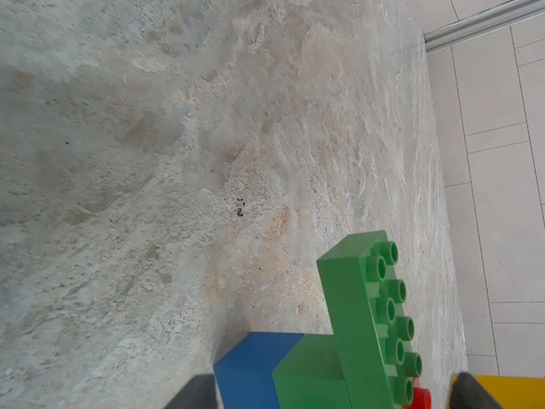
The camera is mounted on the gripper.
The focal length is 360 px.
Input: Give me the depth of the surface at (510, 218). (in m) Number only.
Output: 0.640
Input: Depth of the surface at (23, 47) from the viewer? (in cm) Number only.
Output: 14.0
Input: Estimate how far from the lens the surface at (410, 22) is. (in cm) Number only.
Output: 61.0
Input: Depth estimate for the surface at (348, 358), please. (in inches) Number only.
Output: 5.3
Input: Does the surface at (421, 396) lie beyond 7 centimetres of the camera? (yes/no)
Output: Yes
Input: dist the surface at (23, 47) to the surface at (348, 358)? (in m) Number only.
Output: 0.158
